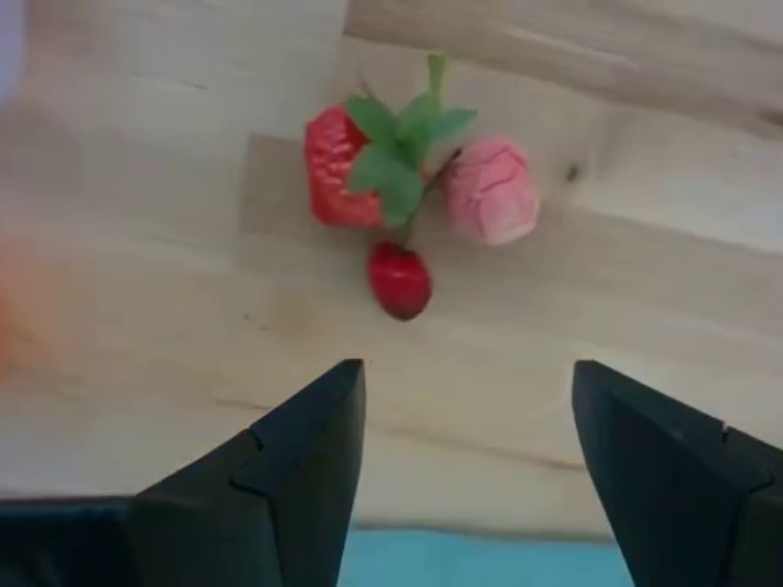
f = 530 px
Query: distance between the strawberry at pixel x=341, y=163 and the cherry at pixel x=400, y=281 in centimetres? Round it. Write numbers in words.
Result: Four centimetres.
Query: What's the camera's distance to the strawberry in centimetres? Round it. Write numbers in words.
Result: Thirteen centimetres.
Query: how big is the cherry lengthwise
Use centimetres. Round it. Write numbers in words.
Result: Two centimetres.
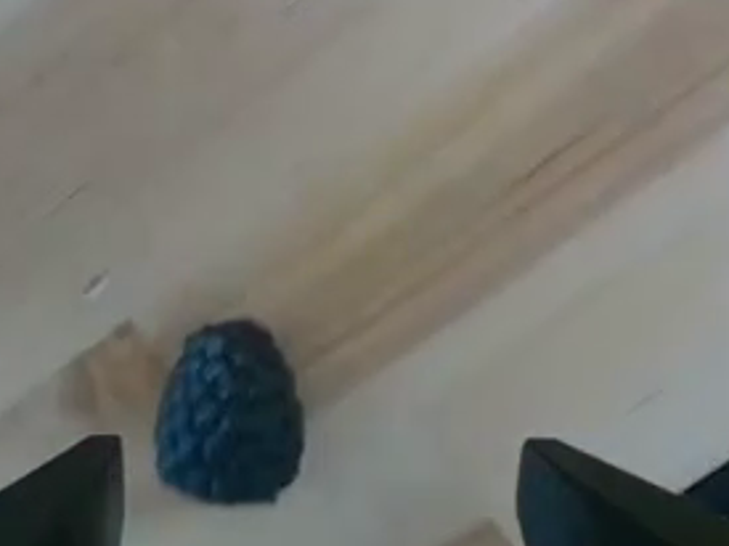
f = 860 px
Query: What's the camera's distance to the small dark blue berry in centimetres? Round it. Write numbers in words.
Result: Twelve centimetres.
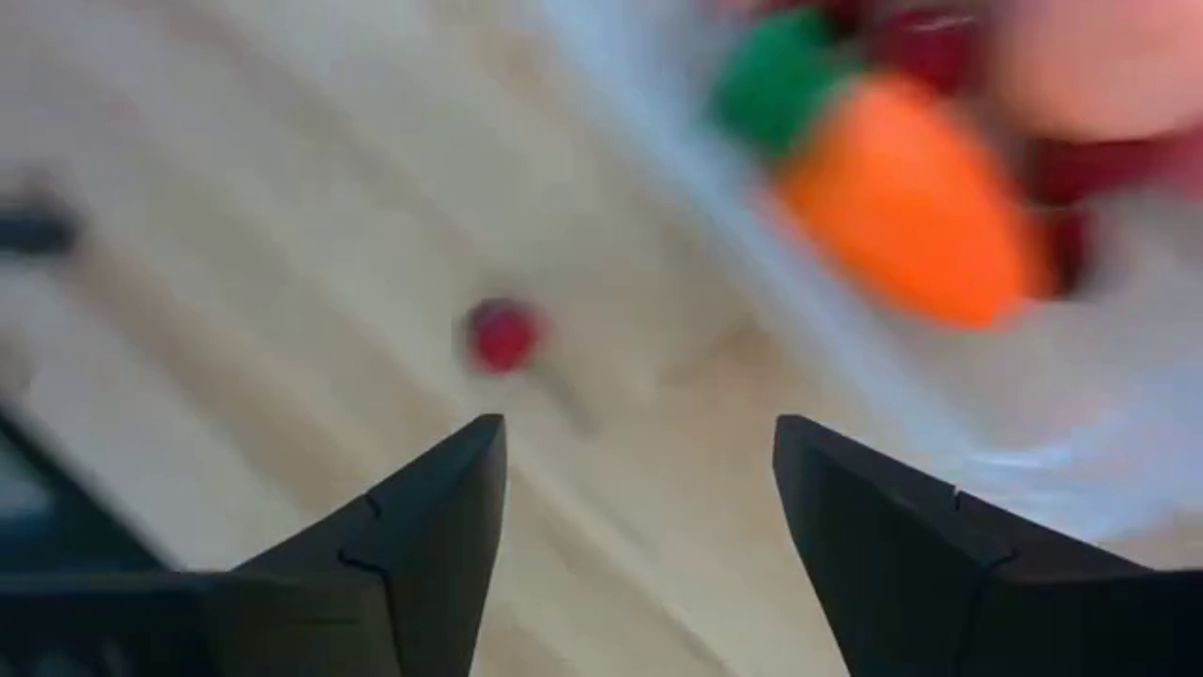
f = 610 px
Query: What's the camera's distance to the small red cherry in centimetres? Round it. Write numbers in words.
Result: Nineteen centimetres.
